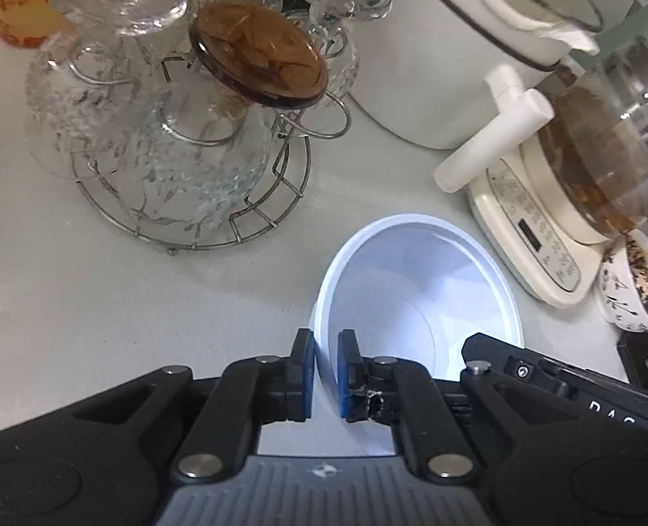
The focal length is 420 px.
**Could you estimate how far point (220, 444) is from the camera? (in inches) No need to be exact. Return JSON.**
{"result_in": 3}

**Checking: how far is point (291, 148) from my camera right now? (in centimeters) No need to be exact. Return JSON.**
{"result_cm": 30}

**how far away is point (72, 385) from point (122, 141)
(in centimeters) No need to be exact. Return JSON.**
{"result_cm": 13}

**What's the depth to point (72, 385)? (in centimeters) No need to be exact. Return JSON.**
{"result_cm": 19}

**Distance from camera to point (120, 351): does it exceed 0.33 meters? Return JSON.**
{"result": false}

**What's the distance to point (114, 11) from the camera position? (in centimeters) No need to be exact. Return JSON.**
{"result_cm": 13}

